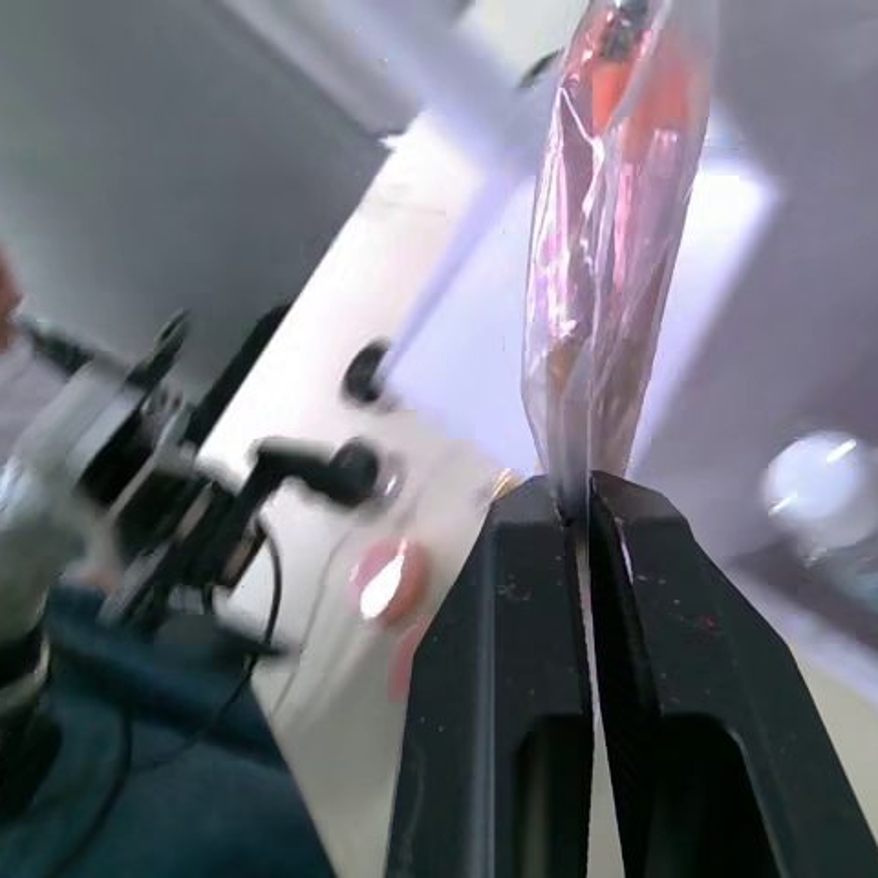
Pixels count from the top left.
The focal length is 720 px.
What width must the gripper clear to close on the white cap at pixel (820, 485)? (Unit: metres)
0.026 metres
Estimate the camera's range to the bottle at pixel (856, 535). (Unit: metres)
0.173 metres
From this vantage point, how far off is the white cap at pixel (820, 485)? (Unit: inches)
6.7 inches
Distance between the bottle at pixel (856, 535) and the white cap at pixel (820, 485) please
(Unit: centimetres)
1.7 centimetres
